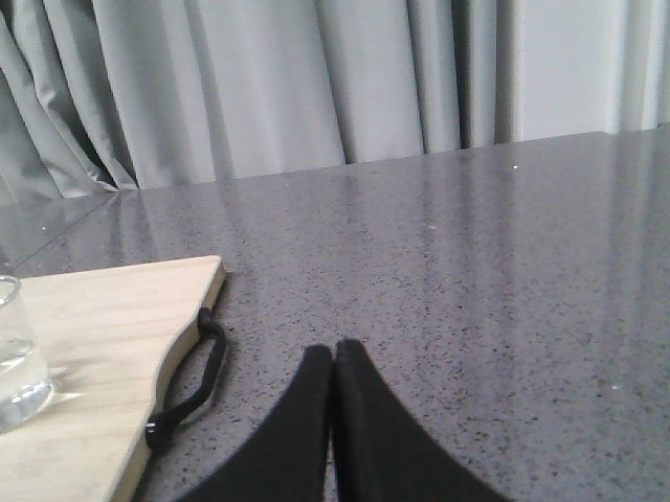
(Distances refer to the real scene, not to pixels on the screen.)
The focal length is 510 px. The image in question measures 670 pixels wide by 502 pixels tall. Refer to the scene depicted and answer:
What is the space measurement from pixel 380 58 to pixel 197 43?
245 millimetres

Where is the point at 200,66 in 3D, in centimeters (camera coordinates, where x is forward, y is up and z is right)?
(69.5, 23.4, -18.7)

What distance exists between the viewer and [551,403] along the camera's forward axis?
0.772ft

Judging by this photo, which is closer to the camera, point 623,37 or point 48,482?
point 48,482

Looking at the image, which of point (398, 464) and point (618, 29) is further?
point (618, 29)

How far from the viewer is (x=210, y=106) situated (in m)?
0.713

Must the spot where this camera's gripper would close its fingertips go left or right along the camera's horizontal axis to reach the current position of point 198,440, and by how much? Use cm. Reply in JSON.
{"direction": "left", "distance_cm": 6.6}

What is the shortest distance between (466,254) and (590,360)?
14.5 centimetres

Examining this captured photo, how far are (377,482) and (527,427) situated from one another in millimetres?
183

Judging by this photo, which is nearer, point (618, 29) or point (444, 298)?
point (444, 298)

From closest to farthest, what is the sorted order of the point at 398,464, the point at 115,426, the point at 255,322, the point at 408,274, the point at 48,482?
the point at 398,464
the point at 48,482
the point at 115,426
the point at 255,322
the point at 408,274

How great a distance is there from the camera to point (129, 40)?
2.128ft

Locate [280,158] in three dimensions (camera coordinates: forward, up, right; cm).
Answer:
(70.9, 11.3, -8.2)

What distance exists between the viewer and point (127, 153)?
2.314ft

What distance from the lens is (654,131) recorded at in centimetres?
66.3

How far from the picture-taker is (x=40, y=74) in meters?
0.638

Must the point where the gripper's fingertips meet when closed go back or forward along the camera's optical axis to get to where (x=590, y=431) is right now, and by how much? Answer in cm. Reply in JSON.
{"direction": "forward", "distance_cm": 10.0}

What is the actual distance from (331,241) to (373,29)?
0.339 metres

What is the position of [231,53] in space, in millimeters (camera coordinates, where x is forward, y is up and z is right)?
(685, 248, -143)

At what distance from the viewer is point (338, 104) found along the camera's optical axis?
2.296 feet

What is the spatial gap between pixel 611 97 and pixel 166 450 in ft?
2.246

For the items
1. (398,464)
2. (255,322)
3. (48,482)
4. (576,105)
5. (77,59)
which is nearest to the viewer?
(398,464)

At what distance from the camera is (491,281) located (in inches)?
13.74

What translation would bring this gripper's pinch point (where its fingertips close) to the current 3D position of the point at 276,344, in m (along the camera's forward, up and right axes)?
(0.191, -0.031, -0.038)

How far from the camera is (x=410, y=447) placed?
0.075 m

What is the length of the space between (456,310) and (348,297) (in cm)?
7.5

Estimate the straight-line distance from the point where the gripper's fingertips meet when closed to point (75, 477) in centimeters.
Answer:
15.0
